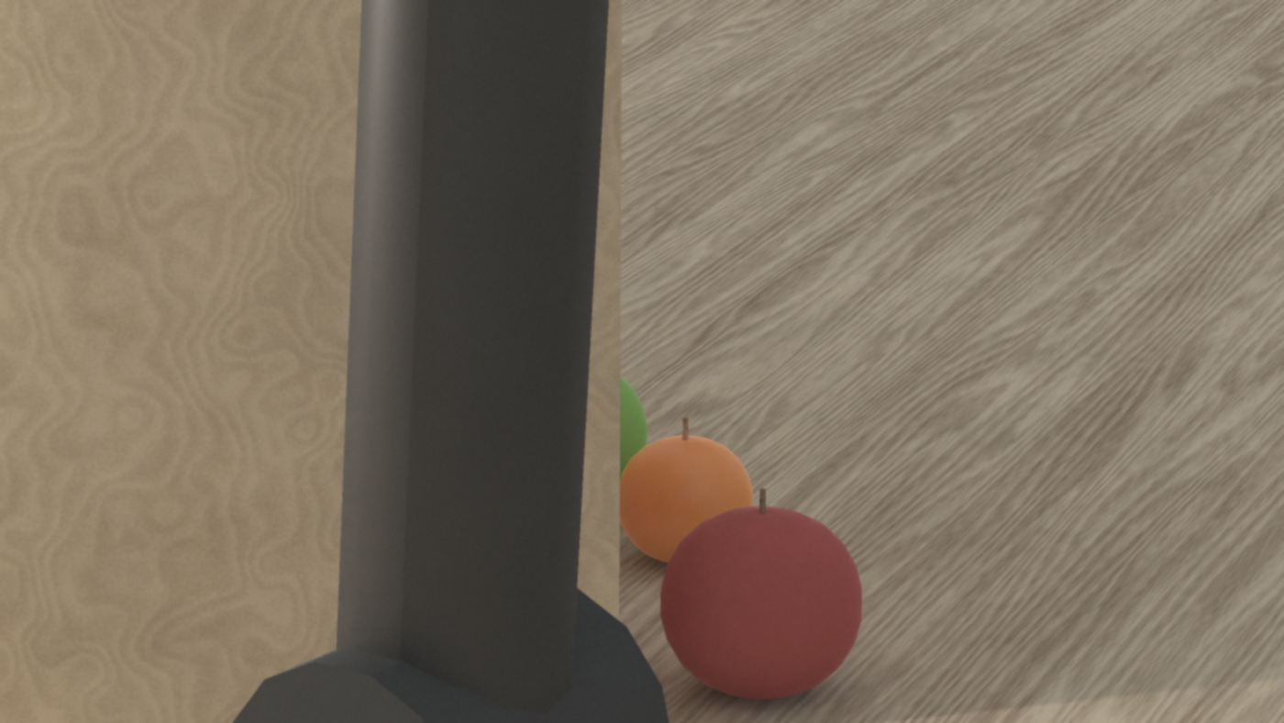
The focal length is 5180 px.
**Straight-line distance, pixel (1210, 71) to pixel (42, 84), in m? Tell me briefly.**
Roughly 1.45 metres in a straight line.

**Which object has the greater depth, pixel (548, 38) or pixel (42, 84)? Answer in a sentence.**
It would be pixel (42, 84).

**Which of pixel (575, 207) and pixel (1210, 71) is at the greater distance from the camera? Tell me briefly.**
Probably pixel (1210, 71).

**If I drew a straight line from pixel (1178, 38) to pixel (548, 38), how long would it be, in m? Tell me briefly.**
About 1.79 metres, straight-line.

